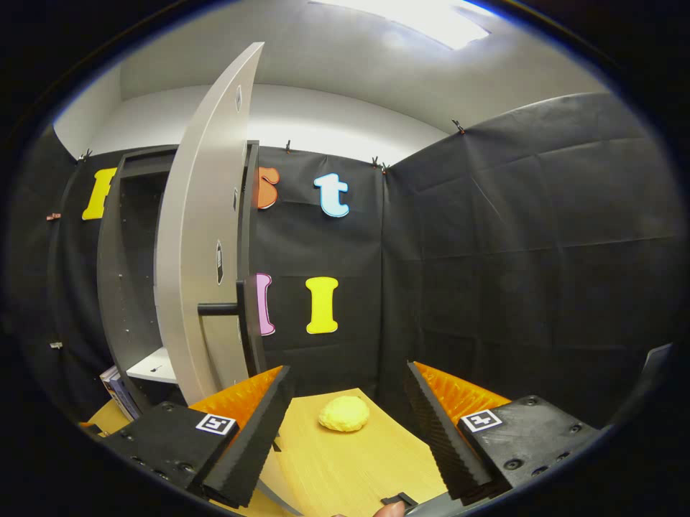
What's the z-distance of pixel (359, 230) from the camera (millimeters)? Roughly is fine. Answer: Around 1146 millimeters
Check whether the distance from the camera to pixel (422, 239) is below 700 millimeters. Answer yes or no. Answer: No
For this photo, is pixel (527, 220) or pixel (461, 262) closer to the camera? Answer: Pixel (527, 220)
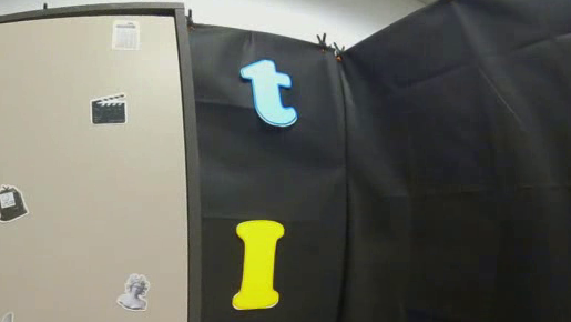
What's the z-distance of pixel (77, 215) from the camera (millimeters)? Roughly is fine. Answer: Around 331 millimeters
Check whether the distance from the camera to pixel (19, 154) is below 720 millimeters. Answer yes or no. Answer: Yes
For this photo, is pixel (230, 57) or pixel (105, 142) closer to the camera? Answer: Pixel (105, 142)
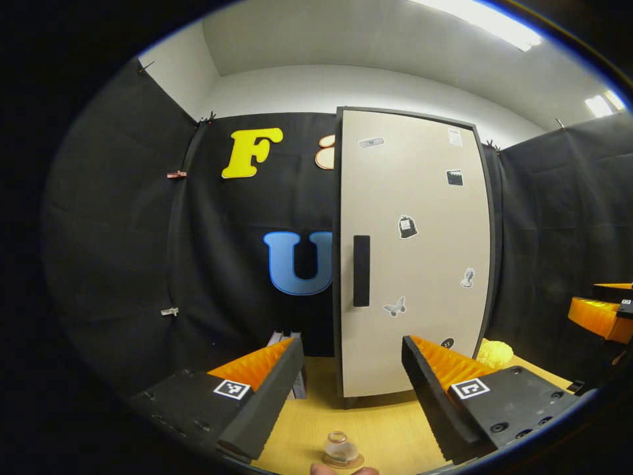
What's the z-distance of pixel (362, 123) from the camera (millimeters)? Roughly is fine. Answer: Around 426 millimeters
Check whether the distance from the camera to pixel (257, 140) is below 700 millimeters. Answer yes or no. Answer: No
For this photo, is pixel (439, 218) or pixel (329, 284) closer to the camera? Answer: Pixel (439, 218)
